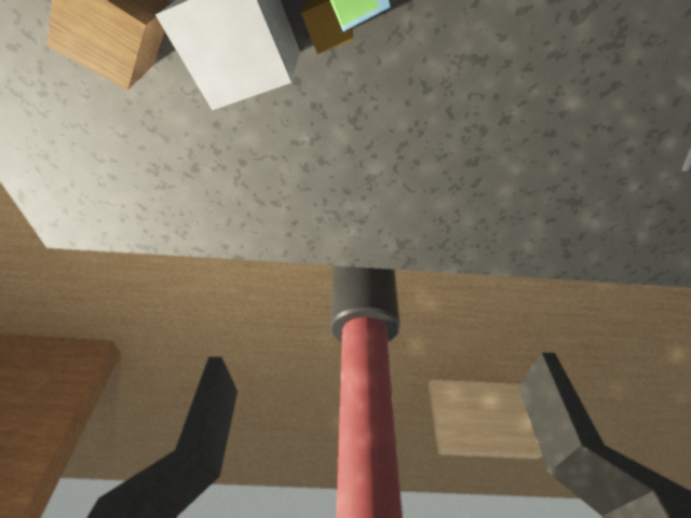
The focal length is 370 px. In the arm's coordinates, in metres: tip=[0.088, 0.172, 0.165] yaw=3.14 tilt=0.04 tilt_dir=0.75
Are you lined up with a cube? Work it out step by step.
Cube: at (324, 25)
Spot straight below the gripper: (366, 92)
Offset right in the image: about -0.028 m
Offset up in the image: about 0.051 m
Image right, in the arm's axes = (cos(yaw), sin(yaw)) = (cos(3.14), sin(3.14)) = (-1.000, 0.002)
Image up, in the arm's axes = (-sin(yaw), cos(yaw)) = (-0.002, -1.000)
Move = offset right * image right + offset up * image up = -0.028 * (-1.000, 0.002) + 0.051 * (-0.002, -1.000) = (0.028, -0.051) m
New position = tip + move = (0.088, 0.172) + (0.028, -0.051) = (0.116, 0.121) m
Length of the move = sqrt(0.028^2 + (-0.051)^2) = 0.058 m
Lined up (within 0.02 m)? 0.058 >= 0.02, so no
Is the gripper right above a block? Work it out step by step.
Block: at (232, 45)
Spot straight below the gripper: (366, 92)
Offset right in the image: about -0.078 m
Offset up in the image: about 0.049 m
Image right, in the arm's axes = (cos(yaw), sin(yaw)) = (cos(3.14), sin(3.14)) = (-1.000, 0.002)
Image up, in the arm's axes = (-sin(yaw), cos(yaw)) = (-0.002, -1.000)
Move = offset right * image right + offset up * image up = -0.078 * (-1.000, 0.002) + 0.049 * (-0.002, -1.000) = (0.078, -0.049) m
New position = tip + move = (0.088, 0.172) + (0.078, -0.049) = (0.166, 0.123) m
Length of the move = sqrt(0.078^2 + (-0.049)^2) = 0.092 m
Lined up (within 0.02 m)? 0.092 >= 0.02, so no
